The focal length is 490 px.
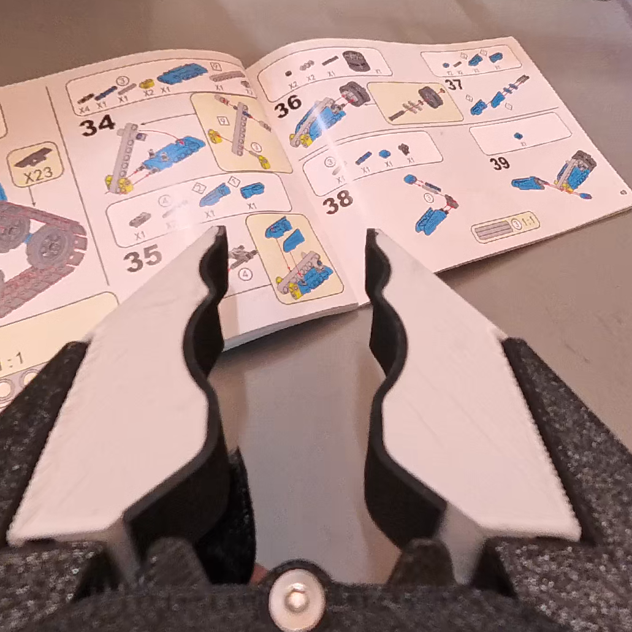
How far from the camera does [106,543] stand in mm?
63

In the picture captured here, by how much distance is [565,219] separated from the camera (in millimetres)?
248

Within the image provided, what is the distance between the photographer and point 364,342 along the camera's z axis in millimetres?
195

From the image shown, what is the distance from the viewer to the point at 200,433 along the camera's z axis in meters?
0.075

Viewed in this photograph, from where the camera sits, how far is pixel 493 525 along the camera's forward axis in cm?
6.5

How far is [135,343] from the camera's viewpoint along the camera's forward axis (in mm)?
91

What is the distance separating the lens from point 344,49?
0.231 metres

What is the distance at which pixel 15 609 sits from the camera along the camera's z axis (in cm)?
5.6

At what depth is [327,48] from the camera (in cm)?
22.7

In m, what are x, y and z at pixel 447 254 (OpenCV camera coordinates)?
(0.055, -0.027, 0.206)
